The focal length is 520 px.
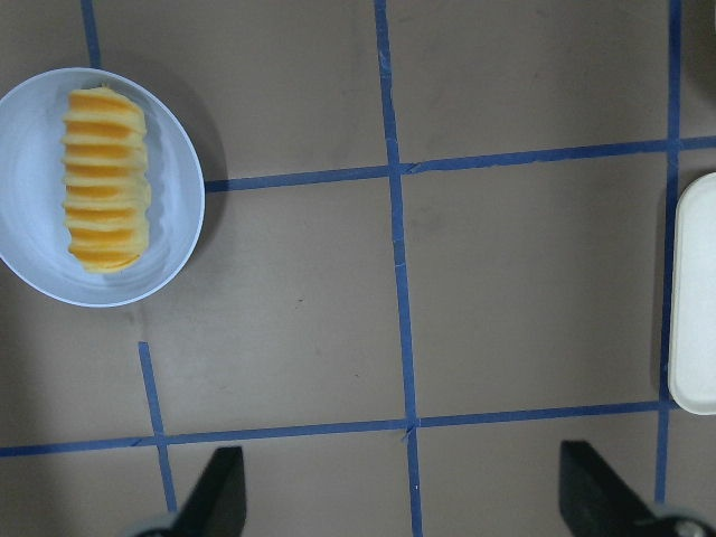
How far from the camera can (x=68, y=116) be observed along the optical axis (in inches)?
15.93

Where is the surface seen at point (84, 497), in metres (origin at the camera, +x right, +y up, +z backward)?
(-0.280, -0.232, -0.525)

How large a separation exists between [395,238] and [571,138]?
0.17 m

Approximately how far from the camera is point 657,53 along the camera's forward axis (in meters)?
0.43

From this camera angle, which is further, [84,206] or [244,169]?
[244,169]

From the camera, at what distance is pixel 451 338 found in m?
0.48

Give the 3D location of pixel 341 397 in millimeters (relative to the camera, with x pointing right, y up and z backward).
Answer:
(-18, -123, -496)

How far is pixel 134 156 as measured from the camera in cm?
42.2

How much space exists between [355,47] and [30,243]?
0.33m

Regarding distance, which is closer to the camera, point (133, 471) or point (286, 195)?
point (286, 195)

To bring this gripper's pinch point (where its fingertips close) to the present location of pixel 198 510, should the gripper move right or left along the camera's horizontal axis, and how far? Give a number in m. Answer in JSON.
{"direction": "left", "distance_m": 0.047}

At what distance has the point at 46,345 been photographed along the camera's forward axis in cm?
49.2

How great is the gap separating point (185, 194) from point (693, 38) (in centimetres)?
44.3

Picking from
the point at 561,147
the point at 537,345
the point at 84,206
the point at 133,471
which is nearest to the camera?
the point at 84,206

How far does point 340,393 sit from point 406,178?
8.26 inches

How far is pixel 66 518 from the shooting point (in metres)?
0.53

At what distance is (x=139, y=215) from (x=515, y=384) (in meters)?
0.37

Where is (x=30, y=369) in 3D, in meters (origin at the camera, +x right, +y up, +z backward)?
(-0.316, -0.097, -0.497)

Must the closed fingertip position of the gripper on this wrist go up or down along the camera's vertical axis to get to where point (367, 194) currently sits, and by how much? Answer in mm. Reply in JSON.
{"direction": "up", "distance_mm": 123}

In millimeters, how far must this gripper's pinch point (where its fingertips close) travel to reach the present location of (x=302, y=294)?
323

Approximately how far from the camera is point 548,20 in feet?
1.39

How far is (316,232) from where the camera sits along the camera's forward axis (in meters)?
0.46

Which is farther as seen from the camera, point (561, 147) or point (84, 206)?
point (561, 147)

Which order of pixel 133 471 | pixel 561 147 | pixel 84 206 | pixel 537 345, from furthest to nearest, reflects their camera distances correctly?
1. pixel 133 471
2. pixel 537 345
3. pixel 561 147
4. pixel 84 206

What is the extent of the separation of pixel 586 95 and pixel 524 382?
0.850 feet

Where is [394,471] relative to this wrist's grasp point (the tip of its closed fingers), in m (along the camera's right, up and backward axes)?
(0.022, -0.142, -0.351)

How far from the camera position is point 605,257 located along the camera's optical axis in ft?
1.52
